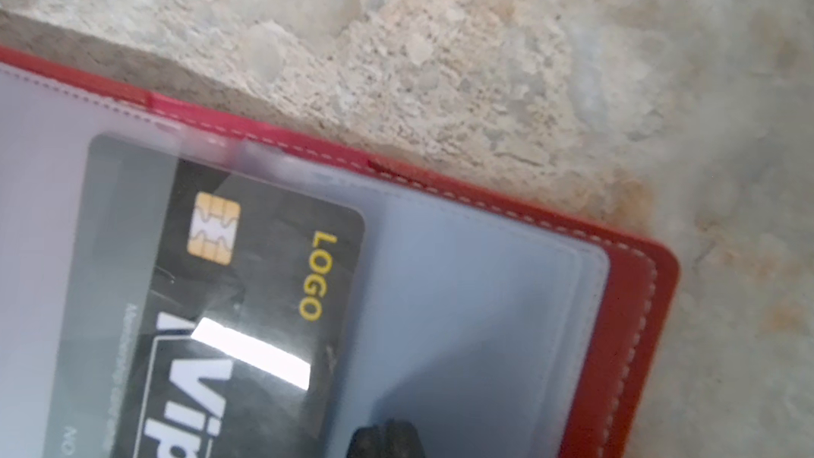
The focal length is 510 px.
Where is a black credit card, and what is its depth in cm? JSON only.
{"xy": [213, 266], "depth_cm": 10.0}
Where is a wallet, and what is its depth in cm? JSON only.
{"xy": [507, 304], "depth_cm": 9.5}
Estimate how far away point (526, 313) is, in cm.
9.5
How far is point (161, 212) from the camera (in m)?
0.10
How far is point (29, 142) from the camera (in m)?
0.10
